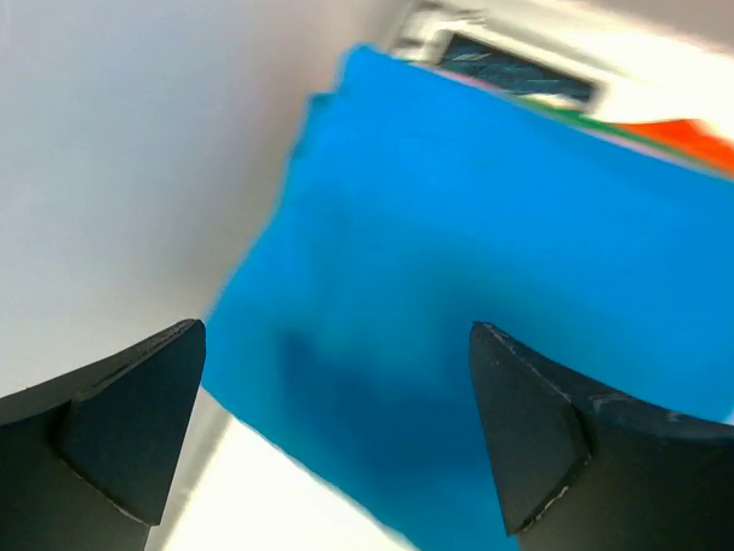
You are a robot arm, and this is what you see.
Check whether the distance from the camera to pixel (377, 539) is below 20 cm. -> no
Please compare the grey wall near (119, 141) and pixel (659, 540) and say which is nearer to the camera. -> pixel (659, 540)
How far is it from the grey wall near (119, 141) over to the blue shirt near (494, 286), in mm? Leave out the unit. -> 177
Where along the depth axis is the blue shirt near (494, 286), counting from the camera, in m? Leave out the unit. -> 0.216
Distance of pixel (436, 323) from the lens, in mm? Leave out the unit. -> 223
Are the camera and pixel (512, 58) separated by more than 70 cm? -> no
